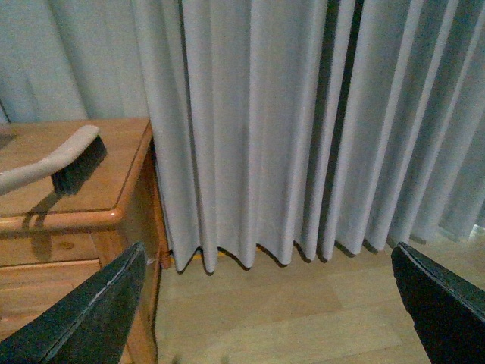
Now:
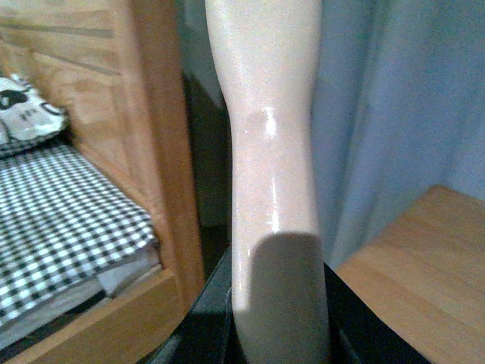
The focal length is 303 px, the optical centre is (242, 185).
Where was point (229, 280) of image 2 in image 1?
on the gripper
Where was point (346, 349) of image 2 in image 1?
on the gripper
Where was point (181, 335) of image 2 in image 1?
on the gripper
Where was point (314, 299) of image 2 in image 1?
on the gripper
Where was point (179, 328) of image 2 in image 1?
on the gripper
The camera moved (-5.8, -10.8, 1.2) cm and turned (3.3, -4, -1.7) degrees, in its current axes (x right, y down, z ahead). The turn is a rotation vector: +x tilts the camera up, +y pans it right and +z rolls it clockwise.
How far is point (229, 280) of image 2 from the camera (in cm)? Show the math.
Same point in image 1: it moves with the camera, so can't triangulate
Depth ≈ 7.8 cm
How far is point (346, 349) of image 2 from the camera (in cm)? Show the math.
Same point in image 1: it moves with the camera, so can't triangulate
Depth ≈ 6.2 cm
